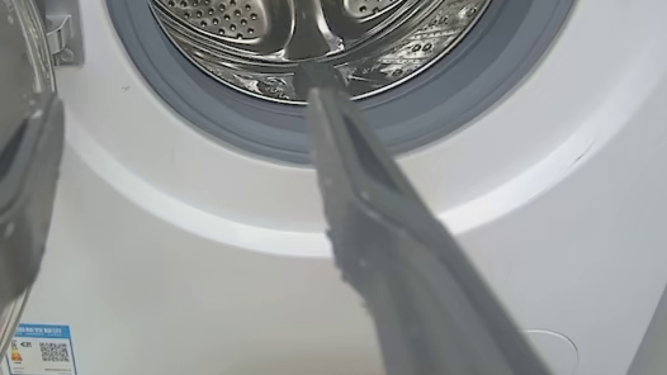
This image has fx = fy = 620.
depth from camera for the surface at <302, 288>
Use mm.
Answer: ~581 mm.
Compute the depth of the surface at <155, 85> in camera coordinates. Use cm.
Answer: ~46.8 cm.
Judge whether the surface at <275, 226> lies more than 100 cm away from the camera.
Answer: No.
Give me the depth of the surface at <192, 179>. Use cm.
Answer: ~52.0 cm.
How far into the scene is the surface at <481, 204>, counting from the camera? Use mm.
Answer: ~563 mm.
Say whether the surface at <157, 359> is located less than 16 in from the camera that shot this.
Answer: No.
